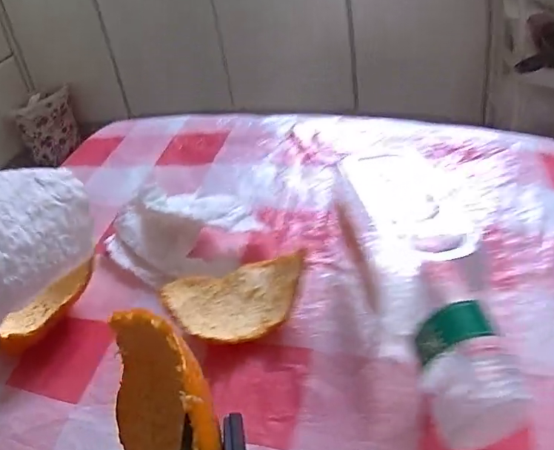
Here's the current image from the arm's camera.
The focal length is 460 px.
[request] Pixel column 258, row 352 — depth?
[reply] Roughly 8.5in.
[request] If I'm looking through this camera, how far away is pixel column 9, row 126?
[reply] Roughly 52.9in.
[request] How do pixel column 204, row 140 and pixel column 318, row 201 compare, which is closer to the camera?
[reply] Pixel column 318, row 201.
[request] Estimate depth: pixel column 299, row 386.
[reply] Roughly 7.8in.
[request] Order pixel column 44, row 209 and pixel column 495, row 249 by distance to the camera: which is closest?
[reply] Pixel column 44, row 209.
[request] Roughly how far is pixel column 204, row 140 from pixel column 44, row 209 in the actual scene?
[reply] Roughly 10.1in.
